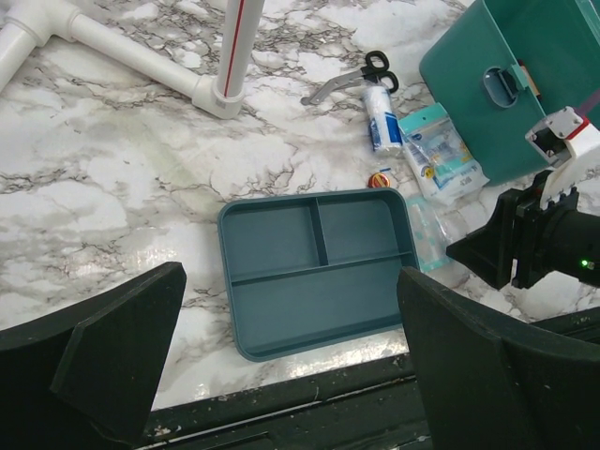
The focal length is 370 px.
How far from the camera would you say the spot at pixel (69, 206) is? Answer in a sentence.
Seen from the camera, the spot at pixel (69, 206) lies at a depth of 34 centimeters.
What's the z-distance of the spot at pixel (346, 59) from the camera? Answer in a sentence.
Relative to the camera, the spot at pixel (346, 59) sits at a depth of 48 centimeters.
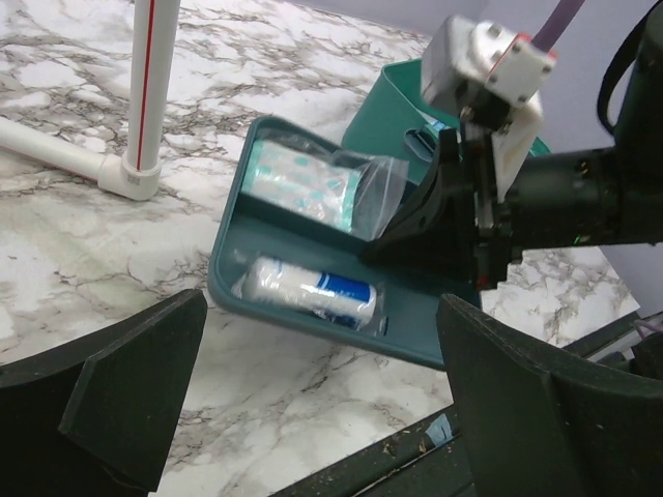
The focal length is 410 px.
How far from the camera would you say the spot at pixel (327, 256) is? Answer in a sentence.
Seen from the camera, the spot at pixel (327, 256) lies at a depth of 30 centimeters.
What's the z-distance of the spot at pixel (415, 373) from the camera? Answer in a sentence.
Relative to the camera, the spot at pixel (415, 373) sits at a depth of 44 centimeters.
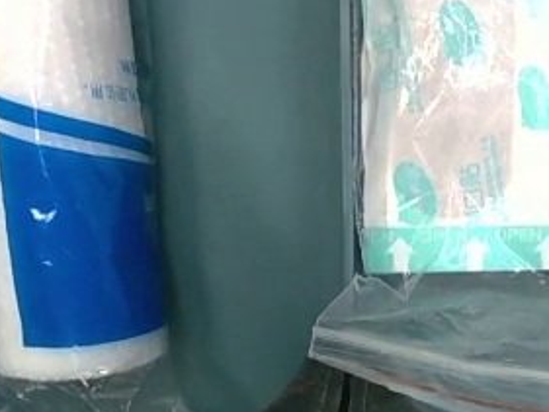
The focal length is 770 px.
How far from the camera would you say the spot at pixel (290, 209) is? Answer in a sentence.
Seen from the camera, the spot at pixel (290, 209) lies at a depth of 15 centimeters.
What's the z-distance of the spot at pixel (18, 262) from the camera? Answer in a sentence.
Relative to the camera, the spot at pixel (18, 262) sits at a depth of 13 centimeters.
